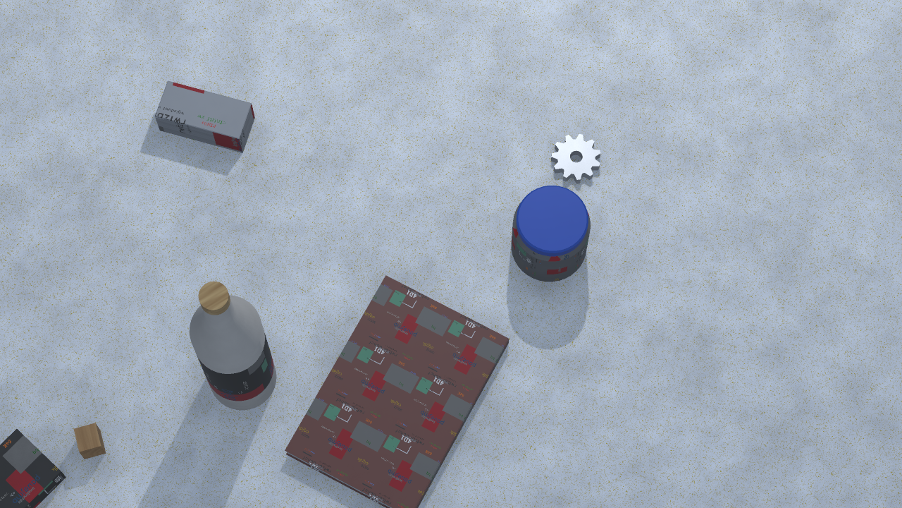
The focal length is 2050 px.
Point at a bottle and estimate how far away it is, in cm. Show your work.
Location: (232, 348)
Edges: (197, 355), (265, 334)
Span in pixels = √((265 − 197)² + (355 − 334)²) = 71 px
Real span ≈ 7.4 cm
Depth = focal length × real span ÷ span in pixels = 2050 × 7.4 ÷ 71 = 213.7 cm
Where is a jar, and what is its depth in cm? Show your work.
Location: (550, 233)
Edges: (551, 185), (551, 281)
Span in pixels = 281 − 185 = 96 px
Real span ≈ 11.4 cm
Depth = focal length × real span ÷ span in pixels = 2050 × 11.4 ÷ 96 = 243.4 cm
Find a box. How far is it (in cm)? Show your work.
Location: (205, 116)
Edges: (159, 104), (250, 129)
Span in pixels = √((250 − 159)² + (129 − 104)²) = 94 px
Real span ≈ 10.9 cm
Depth = focal length × real span ÷ span in pixels = 2050 × 10.9 ÷ 94 = 237.7 cm
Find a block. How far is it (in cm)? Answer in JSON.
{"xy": [89, 441], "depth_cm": 226.0}
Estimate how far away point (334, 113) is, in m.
2.42
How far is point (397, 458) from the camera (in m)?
2.27
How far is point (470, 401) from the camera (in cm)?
229.0
